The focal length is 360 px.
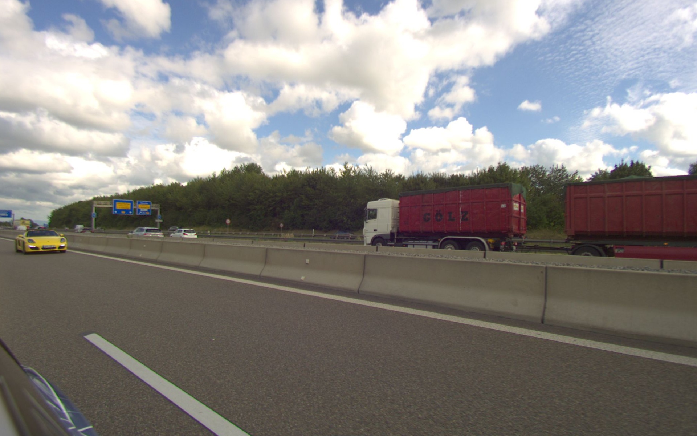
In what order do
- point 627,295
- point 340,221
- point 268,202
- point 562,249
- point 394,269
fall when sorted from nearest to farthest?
point 627,295 < point 394,269 < point 562,249 < point 340,221 < point 268,202

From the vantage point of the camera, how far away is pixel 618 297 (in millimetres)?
4846

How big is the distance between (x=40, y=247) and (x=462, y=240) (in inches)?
947

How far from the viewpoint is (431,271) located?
21.9 feet

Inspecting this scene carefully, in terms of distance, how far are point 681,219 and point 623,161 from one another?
1288 inches

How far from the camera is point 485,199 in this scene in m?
18.7

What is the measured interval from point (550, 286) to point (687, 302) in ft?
4.86

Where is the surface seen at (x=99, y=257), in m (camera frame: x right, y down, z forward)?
(-12.03, 1.94, 17.90)

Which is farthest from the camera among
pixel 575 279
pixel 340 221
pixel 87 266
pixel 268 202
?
pixel 268 202

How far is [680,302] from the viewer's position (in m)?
4.45

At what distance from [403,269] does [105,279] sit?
877 cm

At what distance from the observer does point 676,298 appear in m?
4.48

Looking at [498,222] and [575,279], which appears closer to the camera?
[575,279]

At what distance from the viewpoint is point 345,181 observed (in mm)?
63312

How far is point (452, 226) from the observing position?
1980cm

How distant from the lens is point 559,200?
17.5 metres

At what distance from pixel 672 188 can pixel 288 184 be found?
67.4m

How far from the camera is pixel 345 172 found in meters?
65.5

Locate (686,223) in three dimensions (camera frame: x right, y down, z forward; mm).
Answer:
(13022, 239, 13724)

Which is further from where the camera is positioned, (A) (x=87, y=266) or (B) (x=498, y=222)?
(B) (x=498, y=222)

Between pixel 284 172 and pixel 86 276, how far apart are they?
68932 mm

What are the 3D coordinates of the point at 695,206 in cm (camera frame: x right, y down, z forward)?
(1320, -36, 1358)

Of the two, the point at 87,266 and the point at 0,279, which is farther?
the point at 87,266
